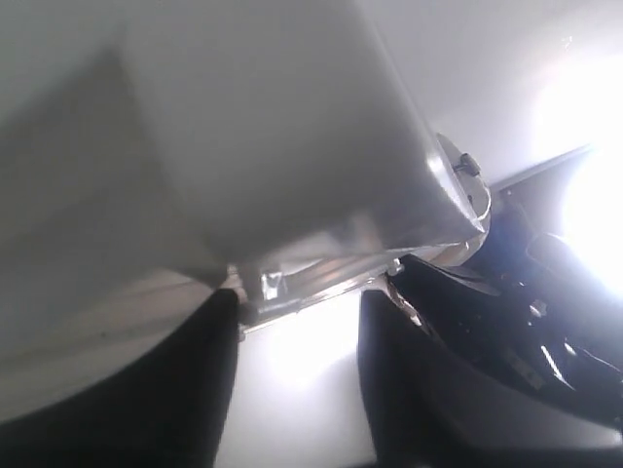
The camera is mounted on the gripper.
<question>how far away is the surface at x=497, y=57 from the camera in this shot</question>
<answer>0.705 m.</answer>
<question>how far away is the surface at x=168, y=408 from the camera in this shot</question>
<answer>0.063 m.</answer>
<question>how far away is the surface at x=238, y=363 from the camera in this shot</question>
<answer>0.416 m.</answer>
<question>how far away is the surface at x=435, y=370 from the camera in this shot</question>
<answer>0.078 m.</answer>
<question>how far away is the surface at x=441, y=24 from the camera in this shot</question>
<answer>0.567 m.</answer>
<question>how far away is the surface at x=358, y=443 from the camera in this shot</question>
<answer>0.533 m.</answer>
